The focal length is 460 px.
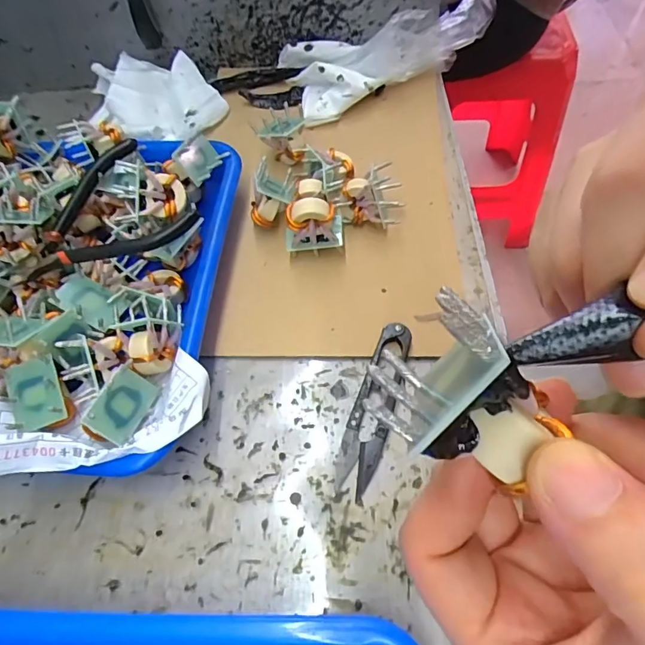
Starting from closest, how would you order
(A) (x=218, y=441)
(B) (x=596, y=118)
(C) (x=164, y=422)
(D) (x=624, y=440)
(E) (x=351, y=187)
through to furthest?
(D) (x=624, y=440) < (C) (x=164, y=422) < (A) (x=218, y=441) < (E) (x=351, y=187) < (B) (x=596, y=118)

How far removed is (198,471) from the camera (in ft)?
0.860

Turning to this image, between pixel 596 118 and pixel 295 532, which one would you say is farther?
pixel 596 118

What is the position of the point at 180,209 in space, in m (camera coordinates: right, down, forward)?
(-0.091, -0.073, 0.300)

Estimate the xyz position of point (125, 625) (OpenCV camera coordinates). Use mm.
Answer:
(-86, 132, 202)

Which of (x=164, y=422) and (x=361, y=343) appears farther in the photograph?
(x=361, y=343)

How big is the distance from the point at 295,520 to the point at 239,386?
8.6 cm

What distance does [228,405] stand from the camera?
0.281m

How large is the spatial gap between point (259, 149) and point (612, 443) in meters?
0.352

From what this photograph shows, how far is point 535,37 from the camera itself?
0.776 meters

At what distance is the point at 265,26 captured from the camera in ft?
1.336

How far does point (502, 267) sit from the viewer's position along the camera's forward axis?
1189 mm

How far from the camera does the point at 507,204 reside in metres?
1.067

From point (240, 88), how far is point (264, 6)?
6.6 centimetres

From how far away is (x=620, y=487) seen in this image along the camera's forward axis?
0.079 metres

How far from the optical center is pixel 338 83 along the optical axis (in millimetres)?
386

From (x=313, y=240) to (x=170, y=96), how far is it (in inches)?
7.93

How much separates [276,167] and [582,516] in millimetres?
353

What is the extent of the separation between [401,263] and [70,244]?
8.84 inches

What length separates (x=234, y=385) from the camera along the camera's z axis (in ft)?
0.946

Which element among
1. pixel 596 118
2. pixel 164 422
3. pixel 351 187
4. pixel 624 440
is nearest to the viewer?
pixel 624 440

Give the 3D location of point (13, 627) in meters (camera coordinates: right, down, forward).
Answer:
(-0.136, 0.134, 0.204)

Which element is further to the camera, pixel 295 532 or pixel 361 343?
pixel 361 343
